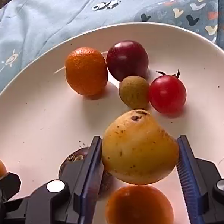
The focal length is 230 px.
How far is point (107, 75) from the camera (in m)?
0.213
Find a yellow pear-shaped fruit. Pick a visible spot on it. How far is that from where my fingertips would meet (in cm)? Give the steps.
Where the fingertips would meet: at (143, 147), depth ≈ 12.9 cm
Yellow pear-shaped fruit: at (139, 147), depth ≈ 9.9 cm
Ahead = object depth − fingertip depth = 9.9 − 12.9 = -3.0 cm
Right of the fingertips ≈ -0.2 cm
Down from the fingertips ≈ -0.9 cm
Total distance = √(ahead² + right² + down²) = √((-3.0)² + (-0.2)² + (-0.9)²) = 3.1 cm
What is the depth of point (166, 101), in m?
0.174
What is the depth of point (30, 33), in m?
0.350
